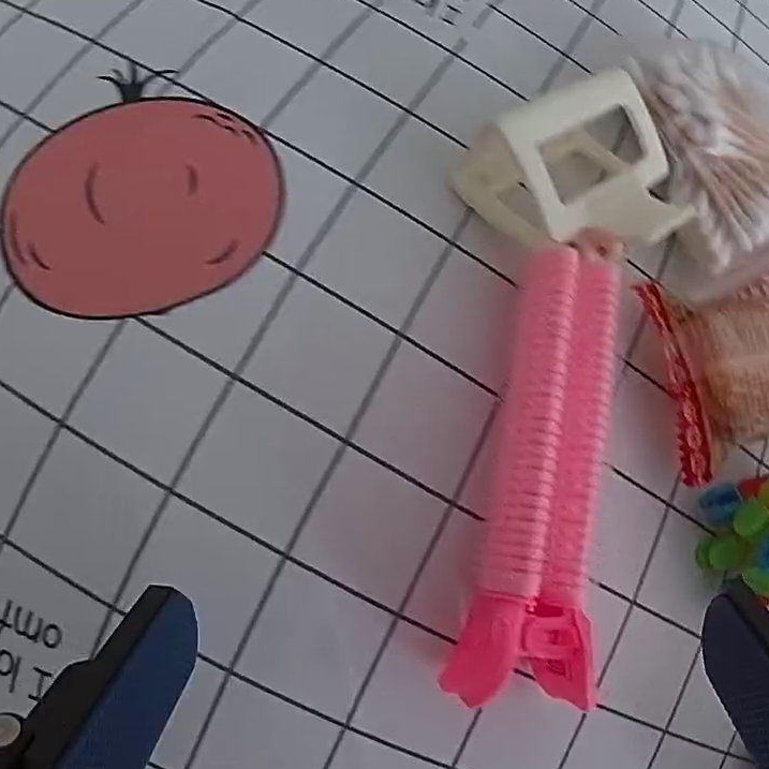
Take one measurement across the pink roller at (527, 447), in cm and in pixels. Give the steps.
Real size ≈ 11.0 cm
Edges: (474, 706), (569, 248)
Size in the image = sqrt((569 - 474)^2 + (706 - 248)^2) = 468 px
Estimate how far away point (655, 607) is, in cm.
17.2
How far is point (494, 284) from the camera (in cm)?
17.1
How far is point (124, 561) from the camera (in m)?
0.135
